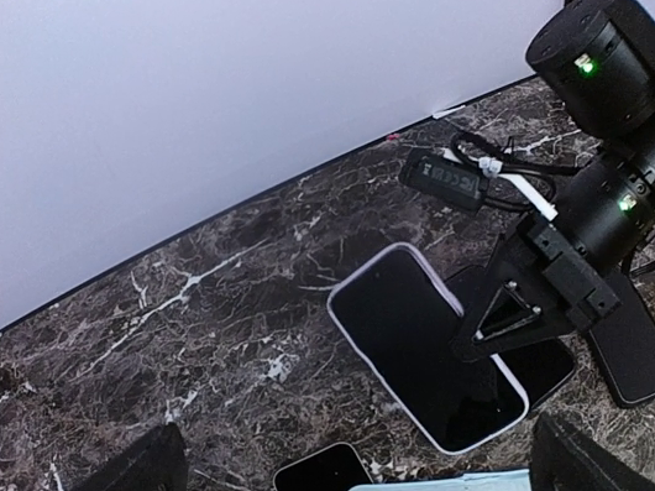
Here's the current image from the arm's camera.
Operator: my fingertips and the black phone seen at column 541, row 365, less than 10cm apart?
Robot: nope
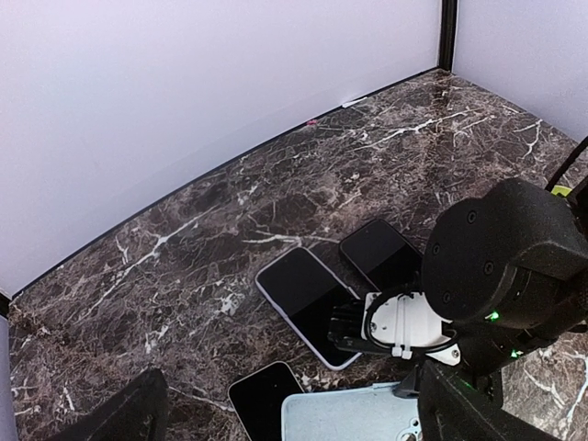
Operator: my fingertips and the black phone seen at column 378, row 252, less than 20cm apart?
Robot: nope
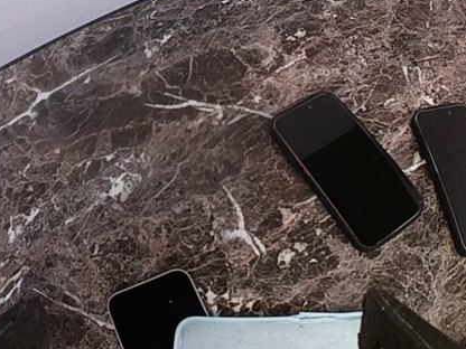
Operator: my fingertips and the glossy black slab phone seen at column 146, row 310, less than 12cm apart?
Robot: nope
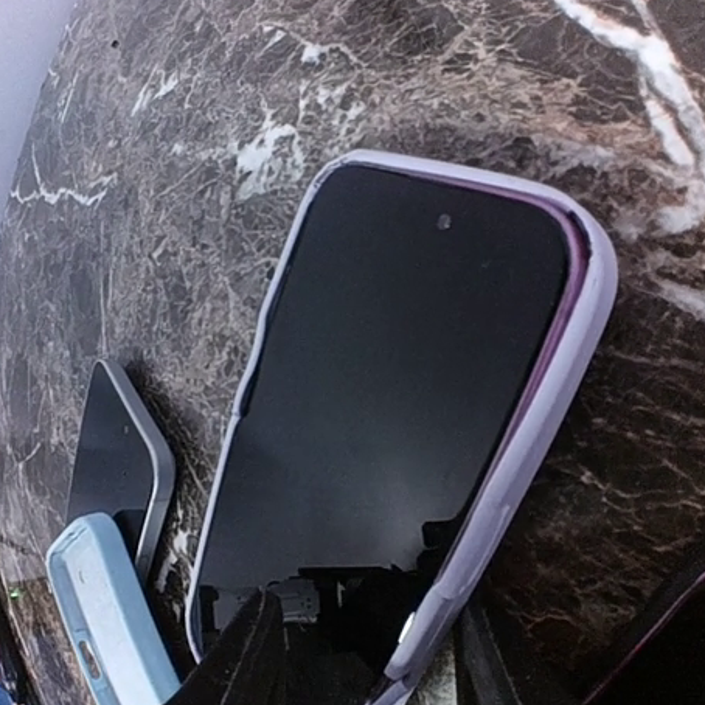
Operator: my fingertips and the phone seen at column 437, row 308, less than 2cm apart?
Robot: nope
